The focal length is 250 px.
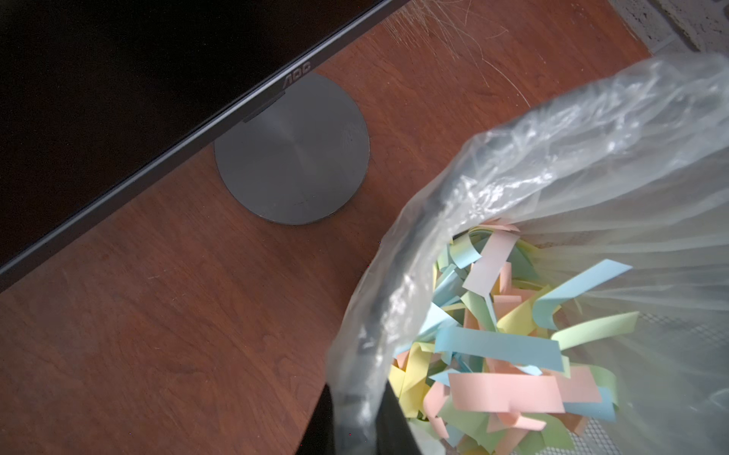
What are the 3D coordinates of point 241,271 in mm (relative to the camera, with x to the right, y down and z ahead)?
(-144, 46, 308)

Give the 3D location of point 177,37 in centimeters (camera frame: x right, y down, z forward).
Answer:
(-8.7, -8.6, 12.0)

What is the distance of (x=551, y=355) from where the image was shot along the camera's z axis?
0.153 m

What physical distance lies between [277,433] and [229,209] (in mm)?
253

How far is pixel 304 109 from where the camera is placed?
1.082 ft

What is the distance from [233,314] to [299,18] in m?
0.285

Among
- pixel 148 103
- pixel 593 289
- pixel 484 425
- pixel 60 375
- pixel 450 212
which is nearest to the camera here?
pixel 450 212

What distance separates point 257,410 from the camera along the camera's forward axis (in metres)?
0.295

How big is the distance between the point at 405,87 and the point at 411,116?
4.0 cm

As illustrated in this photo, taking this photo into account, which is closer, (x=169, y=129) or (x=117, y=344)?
(x=169, y=129)

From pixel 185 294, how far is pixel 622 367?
1.318 ft

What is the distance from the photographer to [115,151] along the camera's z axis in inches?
5.09

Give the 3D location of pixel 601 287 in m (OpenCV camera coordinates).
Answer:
(0.164, 0.037, 0.173)

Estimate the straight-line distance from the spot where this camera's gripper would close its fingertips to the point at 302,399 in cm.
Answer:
25.8

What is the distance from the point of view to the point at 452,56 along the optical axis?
36.6 centimetres

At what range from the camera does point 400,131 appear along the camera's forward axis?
34.7cm

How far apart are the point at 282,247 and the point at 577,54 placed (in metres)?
0.515

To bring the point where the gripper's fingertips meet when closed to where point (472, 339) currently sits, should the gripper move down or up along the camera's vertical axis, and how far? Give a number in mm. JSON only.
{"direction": "down", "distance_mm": 21}

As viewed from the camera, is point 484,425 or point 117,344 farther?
point 117,344

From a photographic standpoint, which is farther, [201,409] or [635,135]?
[201,409]

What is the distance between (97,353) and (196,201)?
188mm

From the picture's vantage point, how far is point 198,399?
289 mm

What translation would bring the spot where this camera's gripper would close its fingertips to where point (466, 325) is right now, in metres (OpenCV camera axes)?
(0.079, 0.016, 0.095)

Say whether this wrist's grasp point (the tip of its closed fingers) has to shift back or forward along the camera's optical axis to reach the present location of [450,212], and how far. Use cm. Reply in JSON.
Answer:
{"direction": "back", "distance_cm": 2.2}

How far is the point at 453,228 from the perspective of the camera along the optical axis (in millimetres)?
82

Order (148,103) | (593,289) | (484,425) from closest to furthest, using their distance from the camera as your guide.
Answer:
(148,103) < (593,289) < (484,425)

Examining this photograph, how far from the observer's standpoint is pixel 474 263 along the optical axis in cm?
20.8
